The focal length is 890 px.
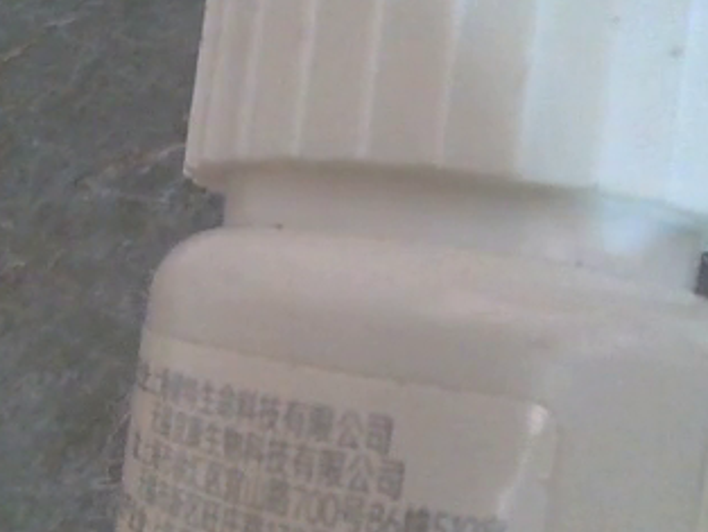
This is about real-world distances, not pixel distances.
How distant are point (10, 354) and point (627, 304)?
0.916 ft

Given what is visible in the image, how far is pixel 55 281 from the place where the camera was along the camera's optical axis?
321 mm

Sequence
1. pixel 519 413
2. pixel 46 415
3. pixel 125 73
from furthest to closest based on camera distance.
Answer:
pixel 125 73
pixel 46 415
pixel 519 413

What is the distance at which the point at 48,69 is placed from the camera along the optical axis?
38.8 centimetres

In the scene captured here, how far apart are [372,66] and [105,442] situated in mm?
252

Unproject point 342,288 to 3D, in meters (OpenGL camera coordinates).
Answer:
(-0.001, -0.001, -0.056)

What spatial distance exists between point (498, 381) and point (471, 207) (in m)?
0.011

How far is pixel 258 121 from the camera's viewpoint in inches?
2.45

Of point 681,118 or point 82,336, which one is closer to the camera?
point 681,118

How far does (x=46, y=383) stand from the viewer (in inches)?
11.63

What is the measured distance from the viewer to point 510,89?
0.182 ft

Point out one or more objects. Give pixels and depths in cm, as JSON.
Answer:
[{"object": "bottle", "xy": [437, 460], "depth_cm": 5.2}]

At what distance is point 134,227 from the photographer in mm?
343

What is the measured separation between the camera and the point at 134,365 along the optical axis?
30.5 centimetres

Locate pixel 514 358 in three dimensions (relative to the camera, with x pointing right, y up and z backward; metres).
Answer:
(0.010, -0.006, -0.053)

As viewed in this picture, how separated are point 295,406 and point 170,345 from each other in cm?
1.2

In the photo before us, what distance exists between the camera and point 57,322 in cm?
31.1

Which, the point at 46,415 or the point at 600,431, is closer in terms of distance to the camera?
the point at 600,431
